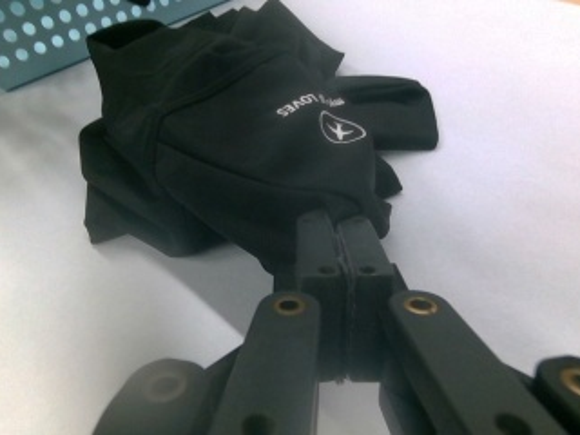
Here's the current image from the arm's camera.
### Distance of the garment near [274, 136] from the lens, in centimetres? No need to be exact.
15 centimetres.

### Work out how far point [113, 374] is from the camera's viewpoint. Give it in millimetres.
162 millimetres.

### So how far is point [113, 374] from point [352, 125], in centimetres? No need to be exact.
14 centimetres.

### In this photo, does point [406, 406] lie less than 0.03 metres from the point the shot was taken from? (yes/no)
No.

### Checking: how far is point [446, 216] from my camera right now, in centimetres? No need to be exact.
19 centimetres.

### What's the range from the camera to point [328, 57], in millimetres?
285 millimetres.

